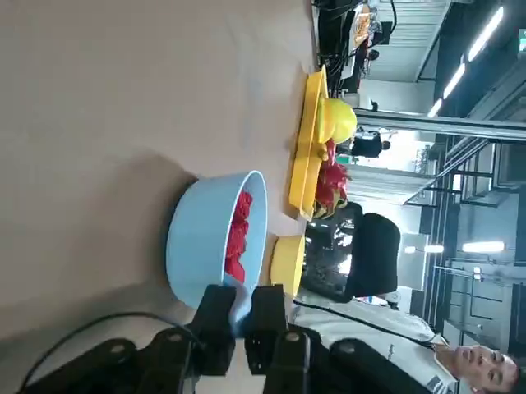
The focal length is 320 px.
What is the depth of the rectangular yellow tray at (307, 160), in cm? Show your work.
True span: about 30.5 cm
Opposite edges: (299, 213), (321, 69)
Apparent span = sqrt((321 - 299)^2 + (213 - 69)^2) = 146 px
Distance from the camera = focal length * true span / apparent span = 320 * 30.5 / 146 = 66.8 cm
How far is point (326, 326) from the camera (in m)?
1.351
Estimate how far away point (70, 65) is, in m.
0.131
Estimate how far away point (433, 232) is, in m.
6.465
